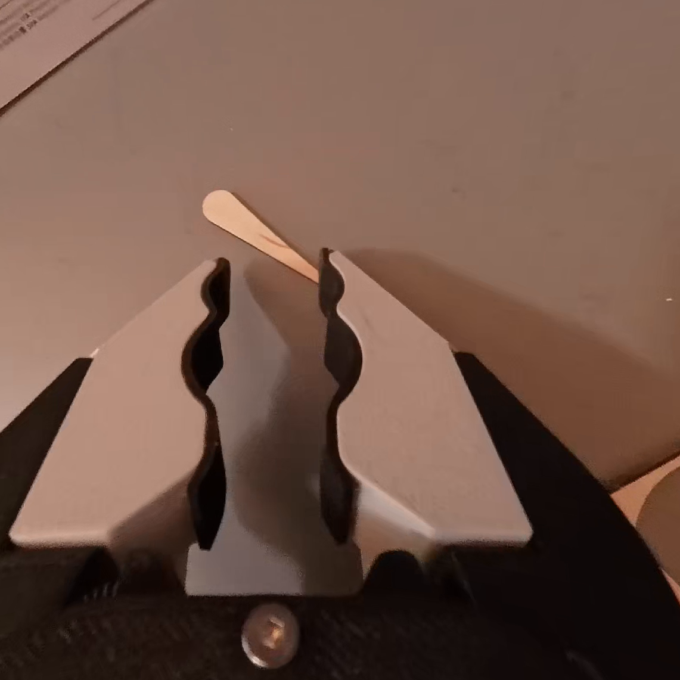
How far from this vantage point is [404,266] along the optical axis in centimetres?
16.3

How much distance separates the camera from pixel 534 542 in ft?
0.23

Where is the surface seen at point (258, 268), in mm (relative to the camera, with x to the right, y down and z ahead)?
(-29, -25, 160)

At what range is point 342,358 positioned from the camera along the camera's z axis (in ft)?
0.36

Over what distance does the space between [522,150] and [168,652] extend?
17.3 cm

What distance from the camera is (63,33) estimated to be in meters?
0.15

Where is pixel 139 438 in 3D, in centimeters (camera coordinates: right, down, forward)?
(-3.3, 1.5, 7.4)

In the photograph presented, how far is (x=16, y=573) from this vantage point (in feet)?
0.18

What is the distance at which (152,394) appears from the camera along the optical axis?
0.270ft

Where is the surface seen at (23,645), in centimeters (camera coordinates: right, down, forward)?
(-3.3, 3.1, 4.8)

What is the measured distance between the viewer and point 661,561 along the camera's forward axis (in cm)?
15.9

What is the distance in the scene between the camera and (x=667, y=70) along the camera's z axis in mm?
174

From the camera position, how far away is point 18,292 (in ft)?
0.51
